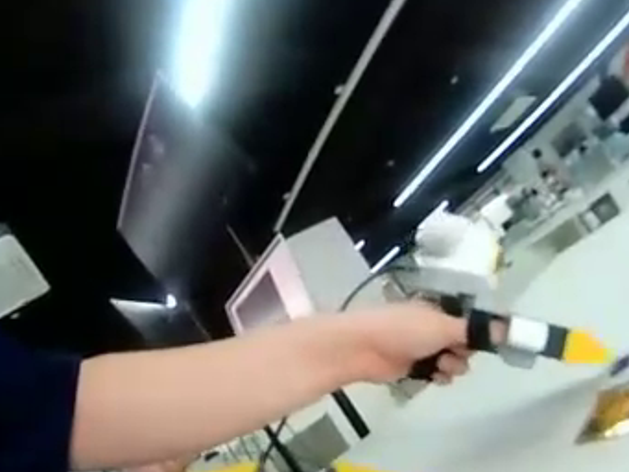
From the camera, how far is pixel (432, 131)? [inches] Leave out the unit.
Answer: 175.7
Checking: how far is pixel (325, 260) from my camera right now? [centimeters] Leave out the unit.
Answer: 460.0
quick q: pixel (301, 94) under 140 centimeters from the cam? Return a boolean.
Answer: False
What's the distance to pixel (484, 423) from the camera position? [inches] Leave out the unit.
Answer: 13.2
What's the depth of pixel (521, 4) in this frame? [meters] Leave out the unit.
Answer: 2.998
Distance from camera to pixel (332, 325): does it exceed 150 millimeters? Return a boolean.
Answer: True
